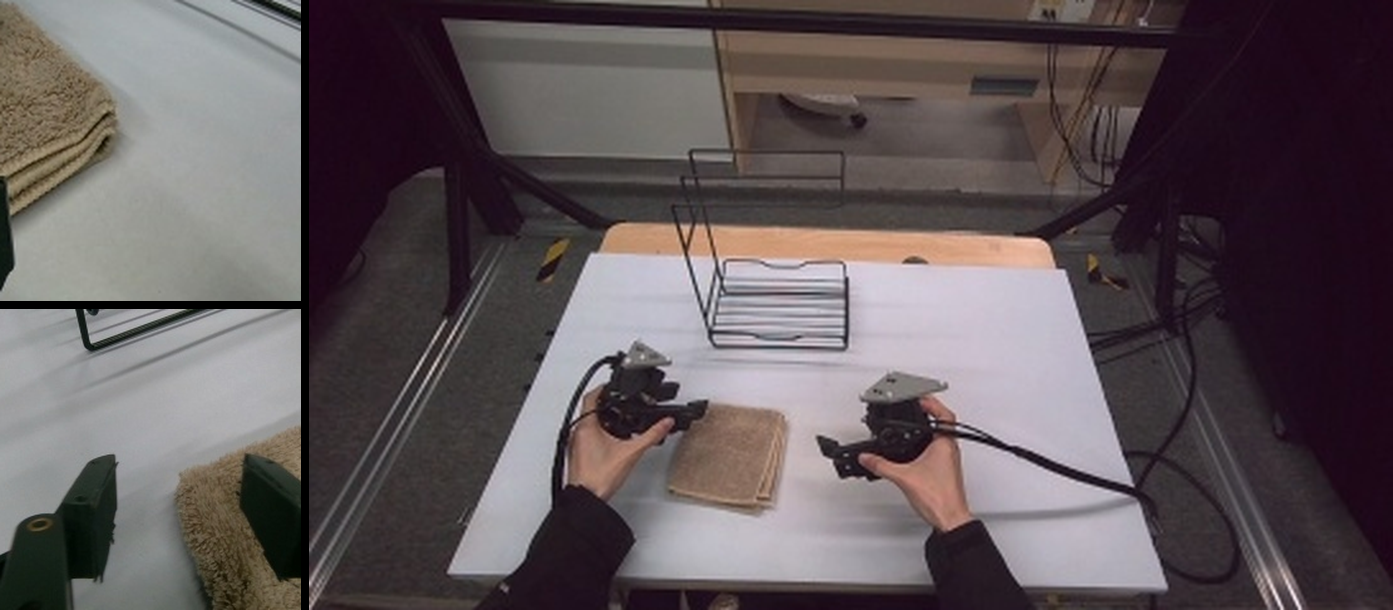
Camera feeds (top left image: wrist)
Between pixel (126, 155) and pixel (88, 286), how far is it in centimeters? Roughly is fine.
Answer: 6 centimetres
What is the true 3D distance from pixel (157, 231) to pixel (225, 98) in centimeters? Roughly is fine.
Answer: 8 centimetres
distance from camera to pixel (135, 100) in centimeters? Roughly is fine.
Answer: 21 centimetres
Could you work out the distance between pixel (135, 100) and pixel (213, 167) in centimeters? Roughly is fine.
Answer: 6 centimetres
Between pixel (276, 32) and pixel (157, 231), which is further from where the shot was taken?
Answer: Pixel (276, 32)
